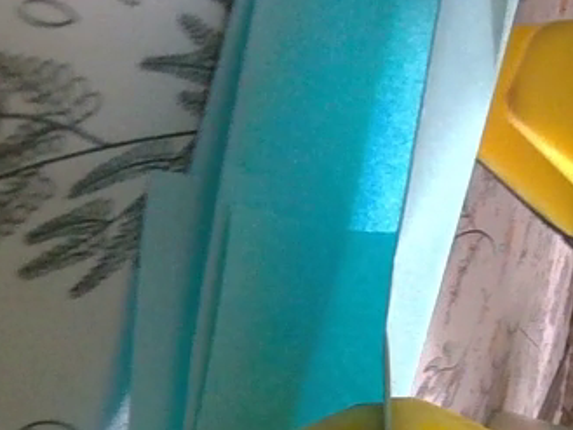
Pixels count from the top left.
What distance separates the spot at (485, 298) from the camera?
26.4 cm

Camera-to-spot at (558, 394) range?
64.7 cm

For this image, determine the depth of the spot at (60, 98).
6.9 cm

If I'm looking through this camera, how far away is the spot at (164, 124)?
8.3 cm

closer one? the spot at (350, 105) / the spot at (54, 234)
the spot at (54, 234)

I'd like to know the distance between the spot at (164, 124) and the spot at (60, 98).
1.6 cm

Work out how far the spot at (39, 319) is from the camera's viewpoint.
7.3 cm

